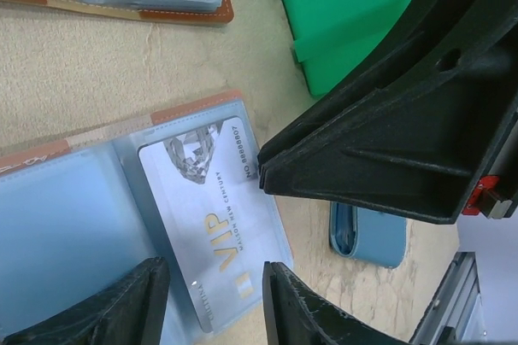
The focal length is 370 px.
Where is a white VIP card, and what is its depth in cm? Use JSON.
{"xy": [219, 213], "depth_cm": 16.5}
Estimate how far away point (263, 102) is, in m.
0.227
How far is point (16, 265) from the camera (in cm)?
11.3
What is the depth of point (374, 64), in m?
0.150
